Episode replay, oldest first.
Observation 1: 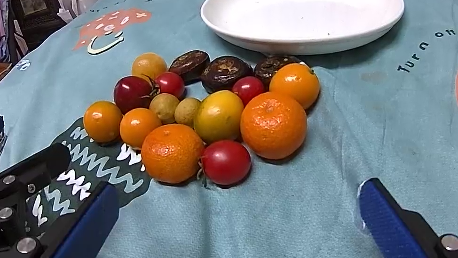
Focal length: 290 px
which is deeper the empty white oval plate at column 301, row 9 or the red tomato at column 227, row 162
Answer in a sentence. That would be the empty white oval plate.
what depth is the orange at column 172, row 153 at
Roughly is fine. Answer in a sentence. It's 7 inches away.
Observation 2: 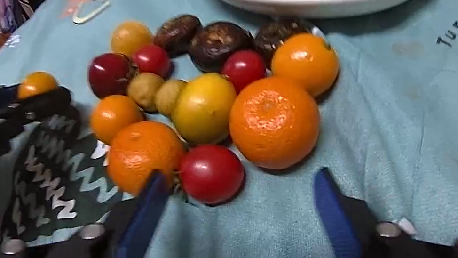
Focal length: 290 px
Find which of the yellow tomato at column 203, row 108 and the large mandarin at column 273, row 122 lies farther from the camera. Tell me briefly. the yellow tomato
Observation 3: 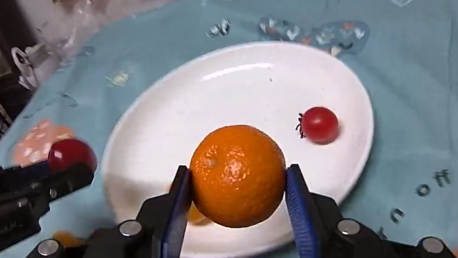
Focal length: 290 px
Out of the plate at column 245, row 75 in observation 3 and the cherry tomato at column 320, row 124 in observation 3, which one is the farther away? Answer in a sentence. It would be the plate.
